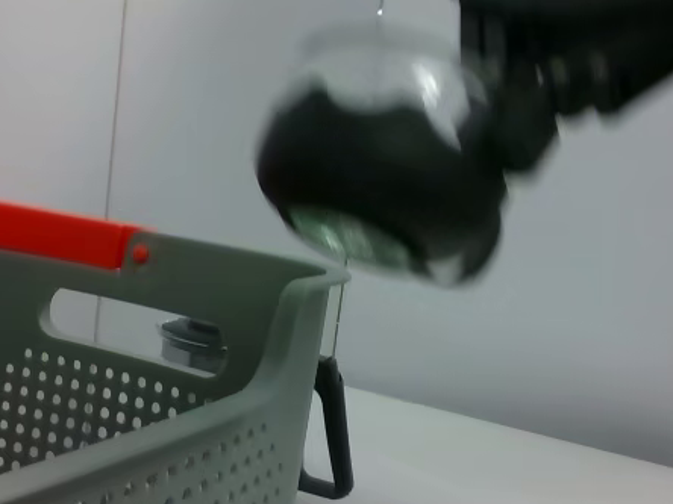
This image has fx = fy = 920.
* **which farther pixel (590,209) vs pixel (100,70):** pixel (590,209)
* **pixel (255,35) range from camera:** 76 cm
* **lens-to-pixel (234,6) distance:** 73 cm
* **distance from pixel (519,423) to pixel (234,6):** 50 cm
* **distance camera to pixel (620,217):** 90 cm
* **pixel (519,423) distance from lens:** 94 cm
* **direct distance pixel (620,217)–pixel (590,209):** 3 cm
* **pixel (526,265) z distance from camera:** 93 cm
